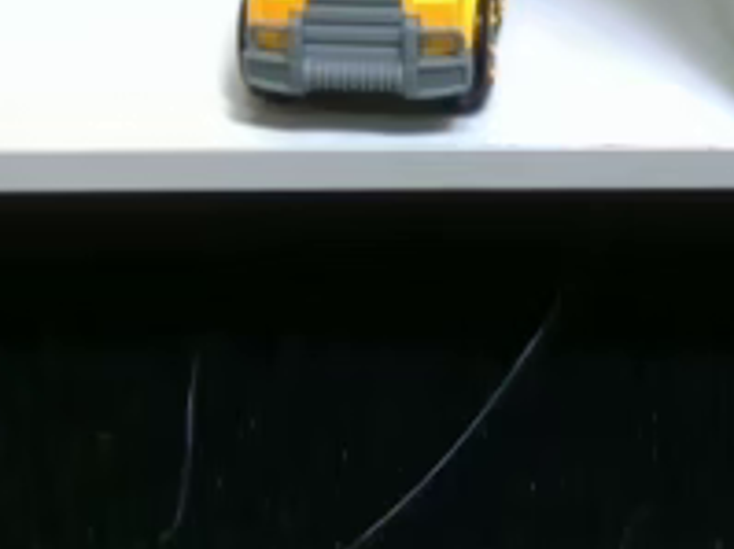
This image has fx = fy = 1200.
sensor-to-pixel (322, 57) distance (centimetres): 28.0
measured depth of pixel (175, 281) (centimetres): 41.5
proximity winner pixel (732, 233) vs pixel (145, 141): pixel (145, 141)
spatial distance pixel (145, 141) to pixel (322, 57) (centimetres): 5.2
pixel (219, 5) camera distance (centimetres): 37.5
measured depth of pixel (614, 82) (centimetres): 32.0
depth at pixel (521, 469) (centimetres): 33.1
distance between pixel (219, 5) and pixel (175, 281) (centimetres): 9.7
